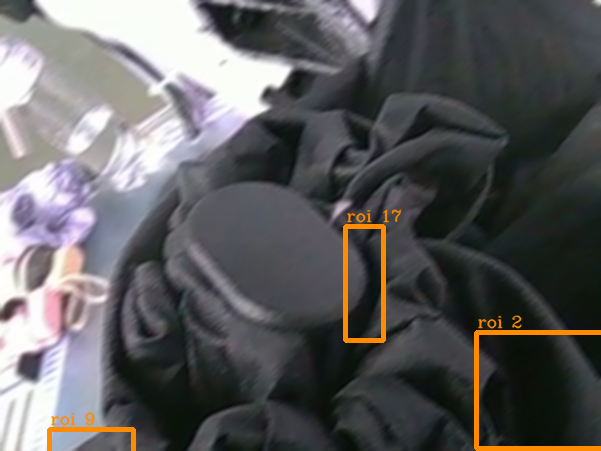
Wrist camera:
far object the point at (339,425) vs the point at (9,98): the point at (9,98)
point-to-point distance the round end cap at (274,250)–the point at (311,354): 0.016 m
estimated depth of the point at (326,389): 0.110 m
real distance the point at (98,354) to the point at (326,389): 0.770 m
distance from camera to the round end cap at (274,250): 0.117 m
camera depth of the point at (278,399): 0.106 m
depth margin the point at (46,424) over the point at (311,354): 0.722 m
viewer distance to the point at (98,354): 0.844 m
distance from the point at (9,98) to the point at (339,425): 0.828 m
